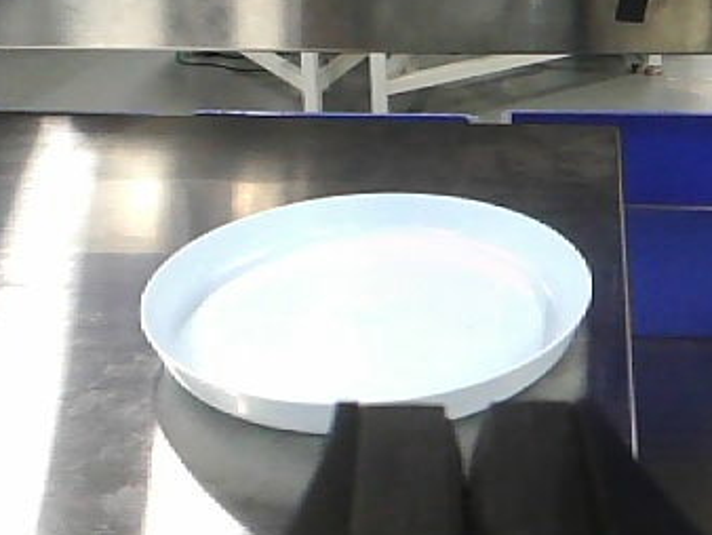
Along the viewing direction, how far away is the surface at x=196, y=24? Roughly is fine. about 680 millimetres
Please determine whether the surface at x=287, y=298 is closer to the camera than the surface at x=11, y=523. no
Compute the depth of the surface at x=449, y=329 in camera coordinates. Roughly is fine. about 422 millimetres
Which one is farther, camera-wise: the surface at x=340, y=9 or the surface at x=464, y=264? the surface at x=340, y=9
Along the viewing direction, how far away is the surface at x=41, y=470? Roughly is fine. about 368 millimetres
need distance the surface at x=340, y=9 to the surface at x=41, y=470
Roughly is fine. about 380 millimetres
